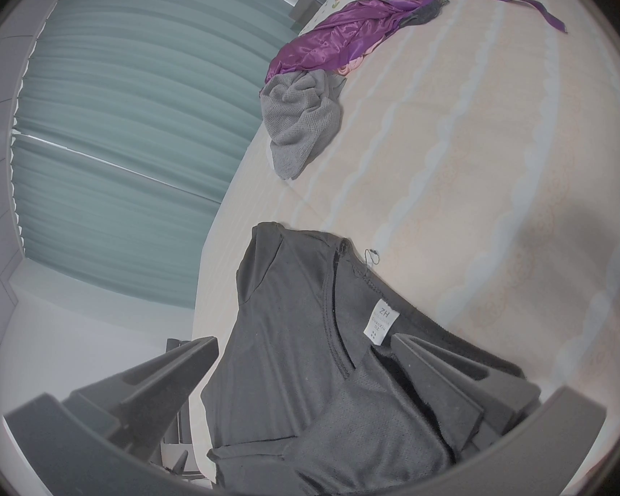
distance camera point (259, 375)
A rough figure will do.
It's about 23 centimetres away.
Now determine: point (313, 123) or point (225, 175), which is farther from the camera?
Point (225, 175) sits farther back.
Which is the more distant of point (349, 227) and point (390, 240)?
It's point (349, 227).
